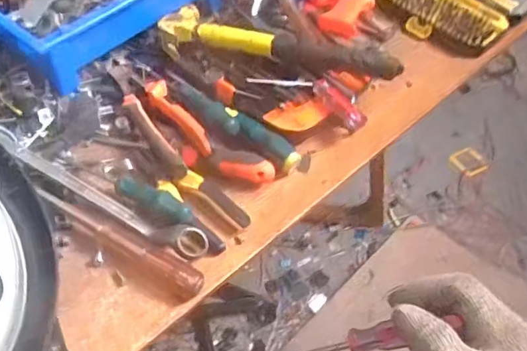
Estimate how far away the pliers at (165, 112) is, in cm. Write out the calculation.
Opposite edges: (107, 69), (201, 181)
True size across the line of sight ≈ 16.6 cm
Size in pixels = sqrt((201 - 107)^2 + (181 - 69)^2) = 146 px
Focal length ≈ 500 px
Distance from the camera = focal length * true size / size in pixels = 500 * 16.6 / 146 = 56.8 cm
